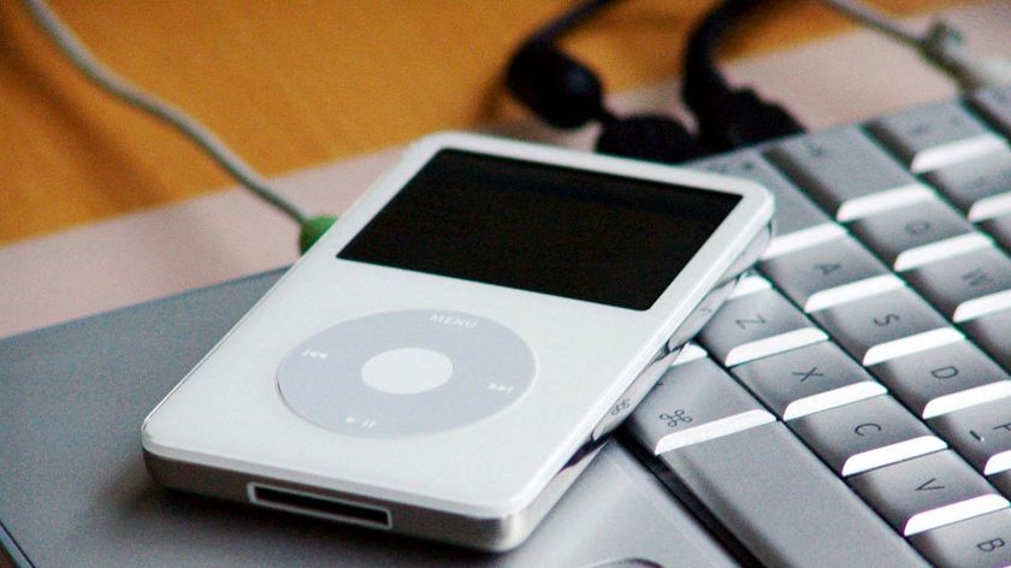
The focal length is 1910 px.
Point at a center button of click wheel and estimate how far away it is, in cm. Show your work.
Location: (407, 371)
Endpoints: (361, 373), (451, 368)
Apparent size = √((451 - 361)² + (373 - 368)²) = 90 px
True size ≈ 1.4 cm
Distance from the camera = focal length × true size / apparent size = 1910 × 1.4 / 90 = 29.7 cm
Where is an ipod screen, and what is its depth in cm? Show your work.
Location: (543, 230)
Endpoints: (370, 223), (709, 234)
Apparent size = √((709 - 370)² + (234 - 223)²) = 339 px
True size ≈ 5.6 cm
Distance from the camera = focal length × true size / apparent size = 1910 × 5.6 / 339 = 31.6 cm
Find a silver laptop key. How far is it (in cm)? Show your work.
Location: (847, 173)
Endpoints: (772, 148), (929, 197)
Apparent size = √((929 - 772)² + (197 - 148)²) = 164 px
True size ≈ 2.9 cm
Distance from the camera = focal length × true size / apparent size = 1910 × 2.9 / 164 = 33.8 cm
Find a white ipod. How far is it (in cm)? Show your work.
Location: (460, 341)
Endpoints: (171, 485), (758, 187)
Apparent size = √((758 - 171)² + (485 - 187)²) = 658 px
True size ≈ 10.0 cm
Distance from the camera = focal length × true size / apparent size = 1910 × 10.0 / 658 = 29.0 cm
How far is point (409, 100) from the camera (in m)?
0.414
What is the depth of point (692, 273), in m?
0.301
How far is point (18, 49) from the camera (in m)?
0.420
